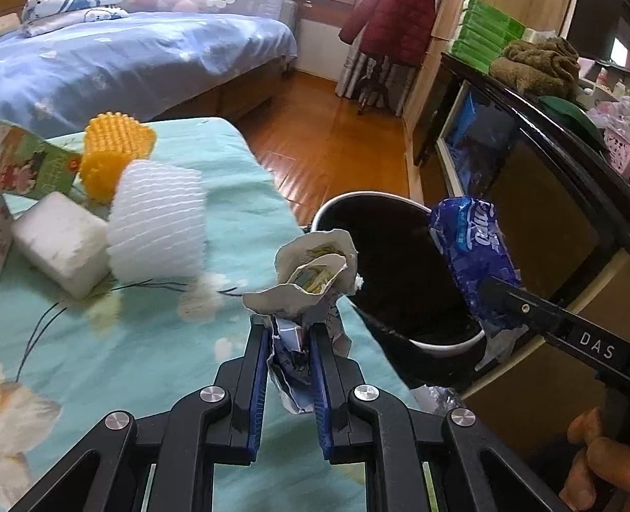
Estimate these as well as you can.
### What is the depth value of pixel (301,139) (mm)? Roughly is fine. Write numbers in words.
One thousand four hundred eighty-two millimetres.

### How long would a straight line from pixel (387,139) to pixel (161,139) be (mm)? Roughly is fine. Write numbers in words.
One thousand six hundred ninety-two millimetres.

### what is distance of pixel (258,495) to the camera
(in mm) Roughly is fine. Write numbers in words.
One hundred twenty-one millimetres.

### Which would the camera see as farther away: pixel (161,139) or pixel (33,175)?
Pixel (161,139).

